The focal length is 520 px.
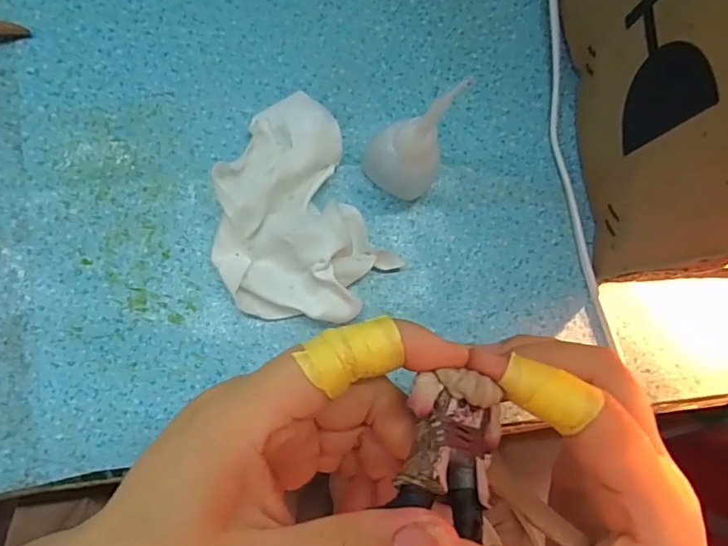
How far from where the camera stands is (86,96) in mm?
254

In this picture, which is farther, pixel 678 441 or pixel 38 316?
pixel 678 441

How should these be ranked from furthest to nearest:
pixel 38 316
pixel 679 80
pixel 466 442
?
1. pixel 38 316
2. pixel 679 80
3. pixel 466 442

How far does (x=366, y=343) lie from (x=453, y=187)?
5.65 inches

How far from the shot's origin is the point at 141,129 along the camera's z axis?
0.255 m

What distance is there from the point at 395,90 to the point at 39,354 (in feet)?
0.703

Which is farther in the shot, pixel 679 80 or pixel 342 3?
pixel 342 3

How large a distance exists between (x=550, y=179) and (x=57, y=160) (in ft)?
0.808

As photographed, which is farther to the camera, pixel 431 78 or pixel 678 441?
pixel 678 441

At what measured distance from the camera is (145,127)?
255 mm

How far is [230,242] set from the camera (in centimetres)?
24.3

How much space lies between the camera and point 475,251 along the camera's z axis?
265mm

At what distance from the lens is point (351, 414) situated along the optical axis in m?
0.167

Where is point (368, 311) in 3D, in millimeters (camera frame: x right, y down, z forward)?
(2, 19, 256)

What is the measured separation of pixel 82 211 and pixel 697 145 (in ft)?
0.856

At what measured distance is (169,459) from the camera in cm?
14.2

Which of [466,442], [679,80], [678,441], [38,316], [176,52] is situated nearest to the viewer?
[466,442]

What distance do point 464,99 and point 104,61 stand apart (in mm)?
183

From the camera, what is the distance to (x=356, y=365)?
148 millimetres

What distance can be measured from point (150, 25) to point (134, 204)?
93 millimetres

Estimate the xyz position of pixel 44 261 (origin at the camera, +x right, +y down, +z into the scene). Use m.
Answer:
(-0.148, -0.005, 0.242)

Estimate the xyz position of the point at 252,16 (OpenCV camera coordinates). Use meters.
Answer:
(-0.057, -0.132, 0.269)

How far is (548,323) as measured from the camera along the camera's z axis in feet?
0.869
